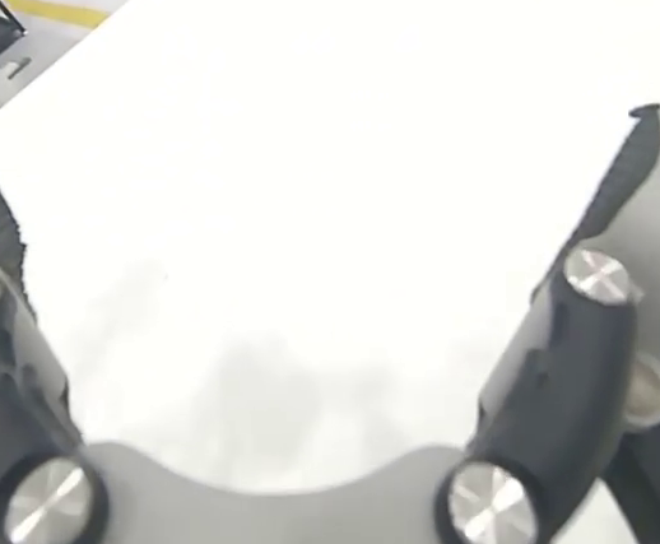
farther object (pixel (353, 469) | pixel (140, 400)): Pixel (140, 400)
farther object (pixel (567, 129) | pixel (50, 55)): Pixel (50, 55)
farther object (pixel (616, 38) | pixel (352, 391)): Pixel (616, 38)
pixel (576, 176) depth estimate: 28.7 cm
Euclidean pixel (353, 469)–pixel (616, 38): 26.8 cm
